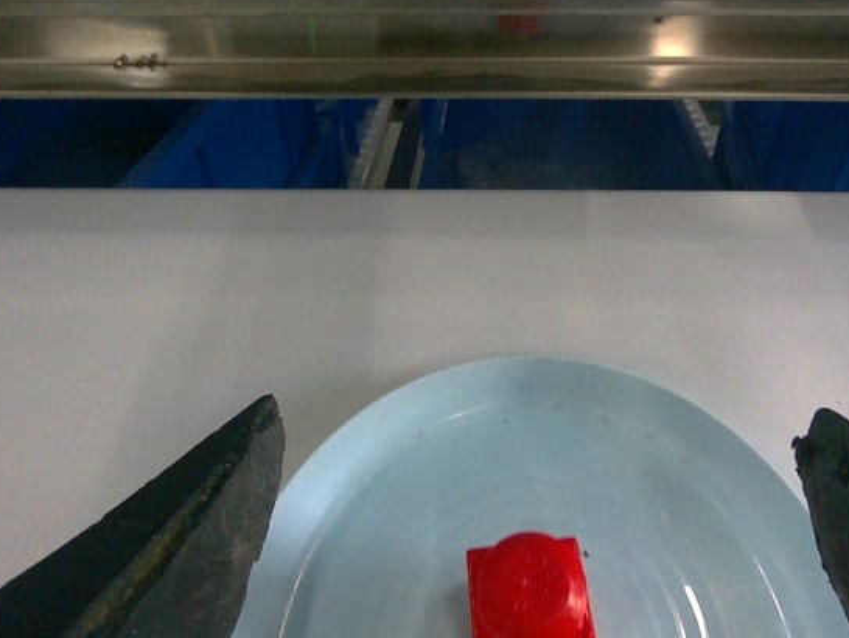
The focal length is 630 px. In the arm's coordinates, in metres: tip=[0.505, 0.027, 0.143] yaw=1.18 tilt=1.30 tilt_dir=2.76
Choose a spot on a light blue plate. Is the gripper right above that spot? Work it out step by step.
Light blue plate: pixel (490, 453)
Where the gripper would land: (530, 565)
Offset right in the picture ≈ -0.012 m
Offset up in the picture ≈ 0.057 m
Picture right, in the arm's axes = (cos(yaw), sin(yaw)) = (cos(1.18), sin(1.18)) = (0.381, 0.925)
Picture up, in the arm's axes = (-sin(yaw), cos(yaw)) = (-0.925, 0.381)
Move = offset right × picture right + offset up × picture up = -0.012 × (0.381, 0.925) + 0.057 × (-0.925, 0.381) = (-0.057, 0.011) m
New position = tip + move = (0.505, 0.027) + (-0.057, 0.011) = (0.448, 0.038) m
Distance to move = √((-0.057)² + 0.011²) = 0.058 m
Lined up (within 0.02 m)? 0.058 ≥ 0.02, so no
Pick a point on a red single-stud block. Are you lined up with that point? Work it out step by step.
Red single-stud block: pixel (532, 596)
Where the gripper would land: (530, 565)
Offset right in the picture ≈ 0.000 m
Offset up in the picture ≈ -0.007 m
Picture right, in the arm's axes = (cos(yaw), sin(yaw)) = (cos(1.18), sin(1.18)) = (0.381, 0.925)
Picture up, in the arm's axes = (-sin(yaw), cos(yaw)) = (-0.925, 0.381)
Move = offset right × picture right + offset up × picture up = 0.000 × (0.381, 0.925) + (-0.007) × (-0.925, 0.381) = (0.006, -0.003) m
New position = tip + move = (0.505, 0.027) + (0.006, -0.003) = (0.511, 0.024) m
Distance to move = √(0.006² + (-0.003)²) = 0.007 m
Lined up (within 0.02 m)? 0.007 < 0.02, so yes
